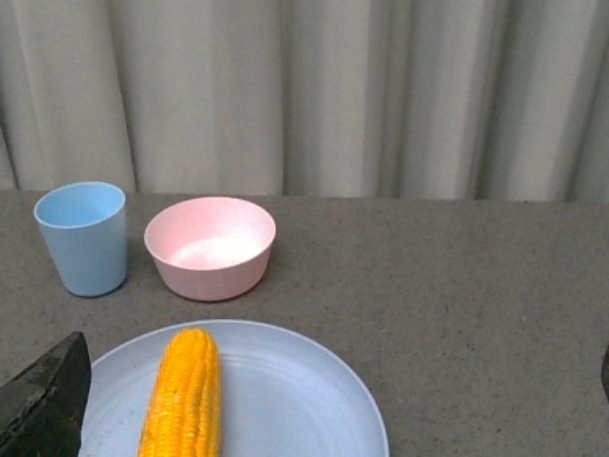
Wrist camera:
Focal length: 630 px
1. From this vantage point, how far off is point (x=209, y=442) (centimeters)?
I'd estimate 37.4 cm.
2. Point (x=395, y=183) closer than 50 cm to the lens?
no
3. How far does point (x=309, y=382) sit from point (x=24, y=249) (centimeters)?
Estimated: 33.6 cm.
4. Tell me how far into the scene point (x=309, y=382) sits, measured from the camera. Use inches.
Close to 17.7 in.
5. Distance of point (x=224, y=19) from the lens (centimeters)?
59.7 cm.
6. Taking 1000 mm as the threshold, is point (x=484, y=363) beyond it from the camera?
no
